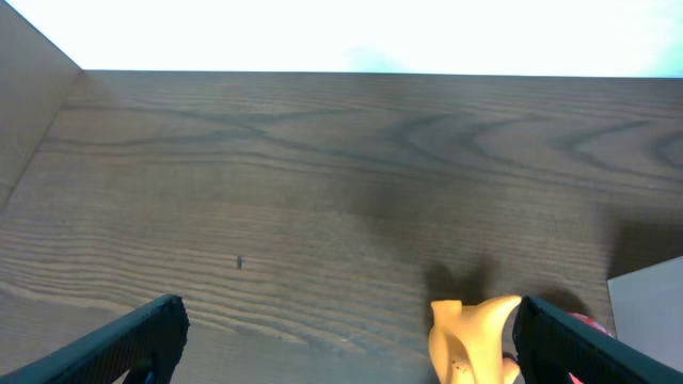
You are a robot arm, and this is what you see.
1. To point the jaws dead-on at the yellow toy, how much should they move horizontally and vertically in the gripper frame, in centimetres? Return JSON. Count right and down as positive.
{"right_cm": 9.8, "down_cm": 15.2}
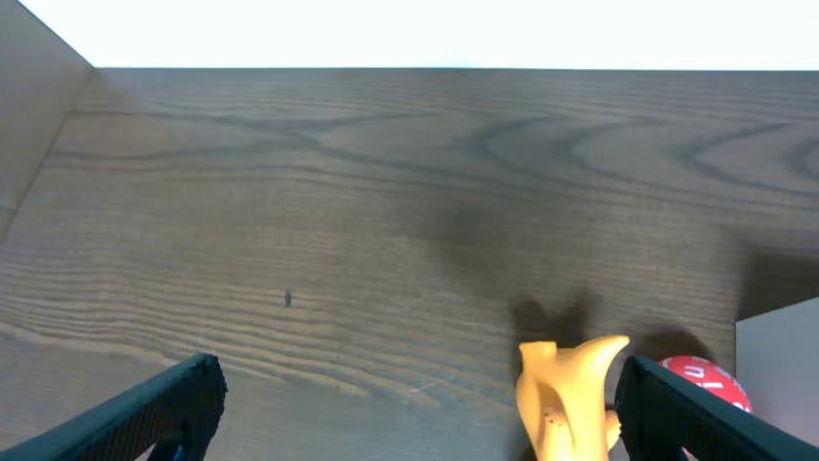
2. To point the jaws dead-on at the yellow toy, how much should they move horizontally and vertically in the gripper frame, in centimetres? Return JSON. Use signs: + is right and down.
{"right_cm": 10.0, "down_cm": 15.2}
